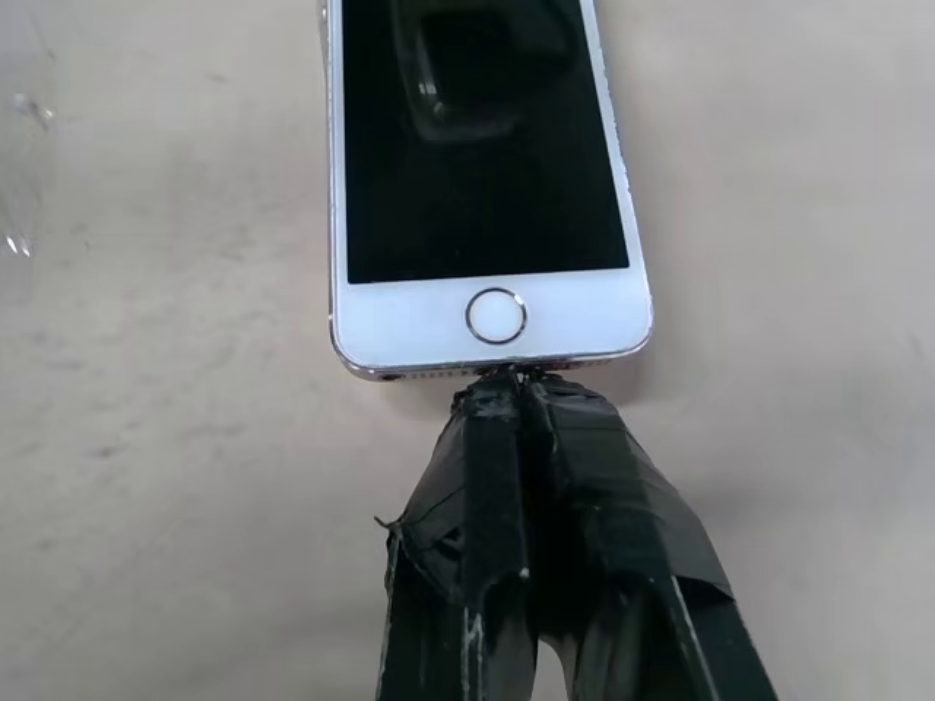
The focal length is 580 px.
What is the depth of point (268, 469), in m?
0.111
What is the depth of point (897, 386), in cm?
12.0
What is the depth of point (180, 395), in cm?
11.2
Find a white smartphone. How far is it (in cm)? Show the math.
Location: (485, 237)
Opposite edges: (331, 190), (627, 184)
Span in the image = √((627 − 331)² + (190 − 184)²) = 296 px
Actual span ≈ 5.7 cm
Depth = focal length × actual span / span in the image = 580 × 5.7 / 296 = 11.2 cm
